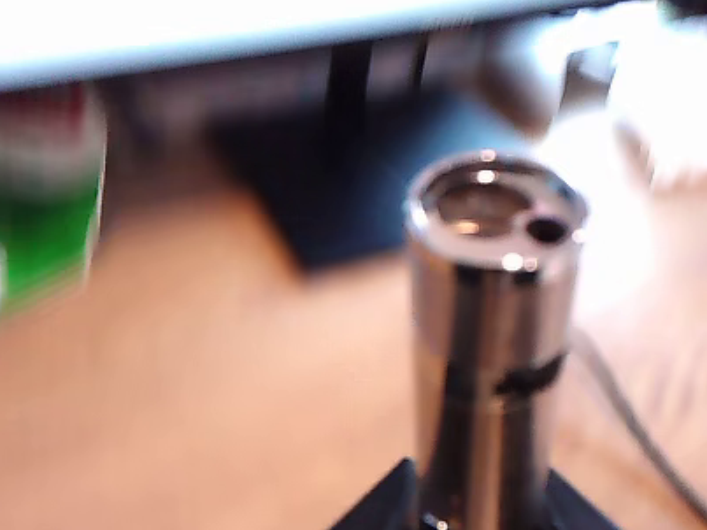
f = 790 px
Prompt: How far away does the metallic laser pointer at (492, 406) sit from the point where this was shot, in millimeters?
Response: The camera is 80 millimeters from the metallic laser pointer at (492, 406).

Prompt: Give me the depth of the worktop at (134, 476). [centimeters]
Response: 33.9 centimeters or so.

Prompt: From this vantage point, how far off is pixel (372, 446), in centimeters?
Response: About 35.0 centimeters.

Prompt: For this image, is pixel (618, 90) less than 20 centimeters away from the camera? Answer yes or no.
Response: No.

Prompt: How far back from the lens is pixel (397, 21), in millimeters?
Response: 409 millimeters from the camera.

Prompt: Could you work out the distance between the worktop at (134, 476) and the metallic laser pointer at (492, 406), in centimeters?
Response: Roughly 28.9 centimeters.

